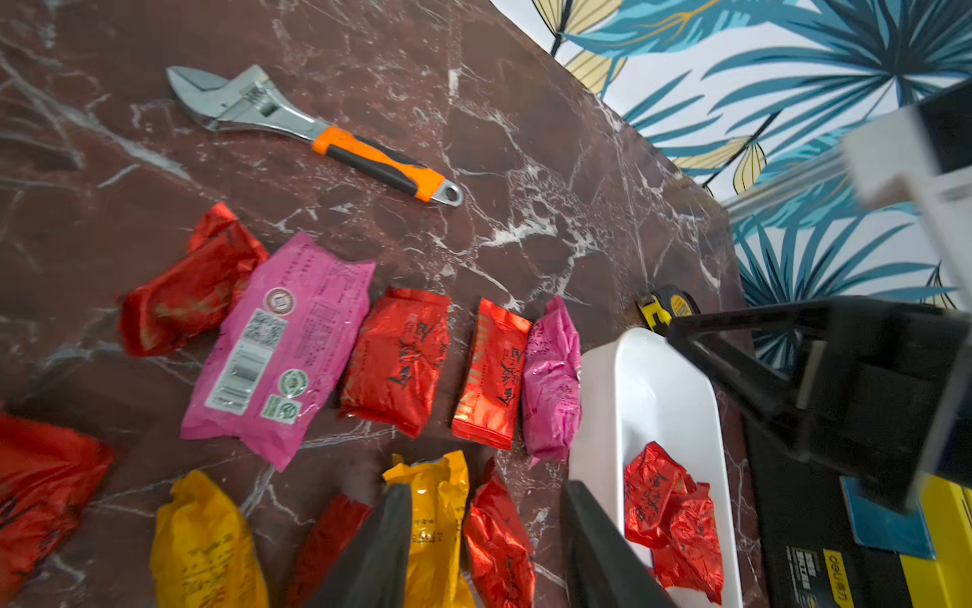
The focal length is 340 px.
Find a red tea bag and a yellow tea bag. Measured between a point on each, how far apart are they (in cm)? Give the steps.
Red tea bag: pixel (484, 421), depth ~ 26.3 cm
Yellow tea bag: pixel (204, 564), depth ~ 12.6 cm
Offset across the image ~ 10.4 cm
Depth offset = 26.3 - 12.6 = 13.7 cm
Distance = sqrt(offset across the image**2 + depth offset**2) = sqrt(10.4**2 + 13.7**2) = 17.2 cm
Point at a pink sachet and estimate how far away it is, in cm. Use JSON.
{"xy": [288, 332], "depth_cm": 19.0}
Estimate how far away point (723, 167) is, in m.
0.68
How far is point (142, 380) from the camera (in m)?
0.17
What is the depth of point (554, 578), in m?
0.27
